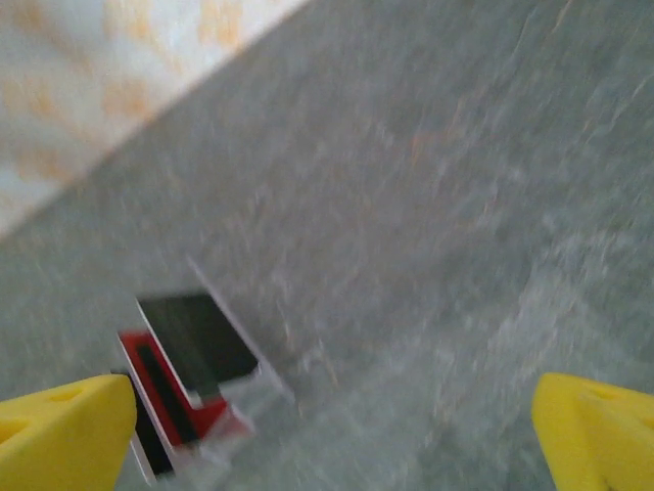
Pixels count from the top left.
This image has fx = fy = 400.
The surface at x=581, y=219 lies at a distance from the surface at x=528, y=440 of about one hundred thirty-one millimetres.
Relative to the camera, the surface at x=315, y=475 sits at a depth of two hundred forty-five millimetres.
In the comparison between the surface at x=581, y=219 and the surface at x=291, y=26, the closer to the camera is the surface at x=581, y=219.
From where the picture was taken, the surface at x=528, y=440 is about two hundred eight millimetres away.
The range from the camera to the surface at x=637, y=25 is two hundred seventy-seven millimetres.
